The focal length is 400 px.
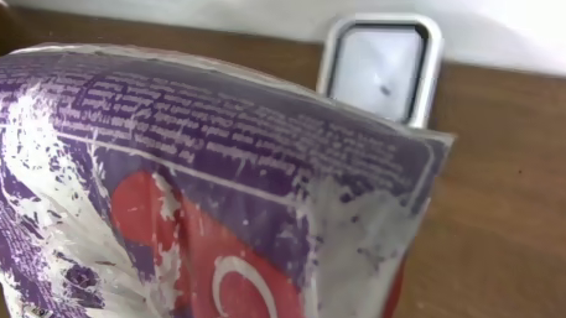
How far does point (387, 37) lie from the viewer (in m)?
0.32

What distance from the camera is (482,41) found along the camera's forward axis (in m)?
0.36

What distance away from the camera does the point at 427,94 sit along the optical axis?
30.8 cm

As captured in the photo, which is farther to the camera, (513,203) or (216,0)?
(216,0)

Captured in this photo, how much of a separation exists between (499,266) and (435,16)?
0.687 ft

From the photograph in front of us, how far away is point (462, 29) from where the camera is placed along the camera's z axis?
0.36m

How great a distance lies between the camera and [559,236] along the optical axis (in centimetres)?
30.5

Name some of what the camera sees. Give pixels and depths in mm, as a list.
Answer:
- white-framed scanner (379, 64): 323 mm

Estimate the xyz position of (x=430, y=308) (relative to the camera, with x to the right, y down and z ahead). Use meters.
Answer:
(0.113, 0.115, 0.311)

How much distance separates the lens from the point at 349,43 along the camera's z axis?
332 mm

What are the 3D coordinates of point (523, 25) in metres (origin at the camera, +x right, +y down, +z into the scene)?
(0.184, -0.102, 0.328)

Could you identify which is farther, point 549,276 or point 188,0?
point 188,0

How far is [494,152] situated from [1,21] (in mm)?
875

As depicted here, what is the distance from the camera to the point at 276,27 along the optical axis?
47.1 cm

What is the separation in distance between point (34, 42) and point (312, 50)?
1.723ft

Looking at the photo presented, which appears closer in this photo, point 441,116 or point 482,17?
point 482,17

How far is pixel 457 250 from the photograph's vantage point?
323 millimetres

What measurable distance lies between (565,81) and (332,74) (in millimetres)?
194
